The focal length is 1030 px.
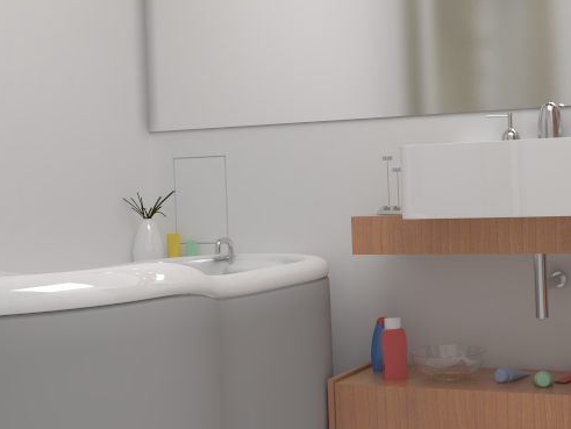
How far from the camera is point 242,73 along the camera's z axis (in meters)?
3.89

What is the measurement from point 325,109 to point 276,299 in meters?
0.88

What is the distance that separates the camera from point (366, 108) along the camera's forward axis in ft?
12.0

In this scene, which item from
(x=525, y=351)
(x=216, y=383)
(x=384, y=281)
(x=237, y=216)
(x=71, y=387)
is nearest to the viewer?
(x=71, y=387)

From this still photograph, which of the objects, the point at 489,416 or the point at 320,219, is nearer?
the point at 489,416

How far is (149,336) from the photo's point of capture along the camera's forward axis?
7.85 feet

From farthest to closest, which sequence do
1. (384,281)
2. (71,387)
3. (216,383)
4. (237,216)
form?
(237,216), (384,281), (216,383), (71,387)

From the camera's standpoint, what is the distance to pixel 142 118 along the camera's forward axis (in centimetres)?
408

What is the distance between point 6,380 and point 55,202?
1498 mm

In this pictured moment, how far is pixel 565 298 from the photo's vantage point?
3.35 metres

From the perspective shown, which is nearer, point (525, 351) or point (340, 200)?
point (525, 351)

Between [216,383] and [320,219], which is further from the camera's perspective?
[320,219]

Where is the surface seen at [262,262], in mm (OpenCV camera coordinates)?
(-81, 171, 3768)

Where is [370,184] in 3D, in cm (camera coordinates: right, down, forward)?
(30, -11, 367)

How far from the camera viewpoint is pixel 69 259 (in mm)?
3711

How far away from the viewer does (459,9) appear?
346 centimetres

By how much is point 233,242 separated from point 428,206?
1160 millimetres

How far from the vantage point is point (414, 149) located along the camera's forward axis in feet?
9.83

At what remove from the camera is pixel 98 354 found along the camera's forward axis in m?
2.30

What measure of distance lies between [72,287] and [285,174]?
165 centimetres

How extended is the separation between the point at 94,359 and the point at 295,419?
3.58ft

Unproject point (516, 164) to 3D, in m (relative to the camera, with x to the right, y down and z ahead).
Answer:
(0.65, -0.14, 2.85)

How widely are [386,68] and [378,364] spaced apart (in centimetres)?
103
